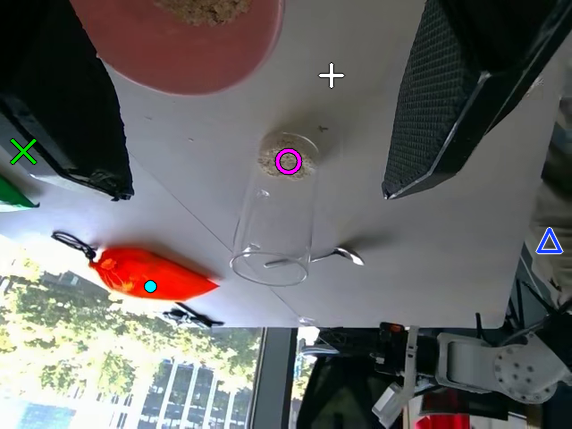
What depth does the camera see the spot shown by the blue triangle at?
84 cm.
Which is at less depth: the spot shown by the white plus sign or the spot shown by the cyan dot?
The nearer one is the spot shown by the white plus sign.
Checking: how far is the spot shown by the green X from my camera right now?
7 cm or so.
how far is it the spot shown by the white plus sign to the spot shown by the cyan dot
About 46 cm, straight-line.
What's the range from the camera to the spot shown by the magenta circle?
The camera is 32 cm from the spot shown by the magenta circle.
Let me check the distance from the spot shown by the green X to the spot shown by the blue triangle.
Roughly 104 cm.
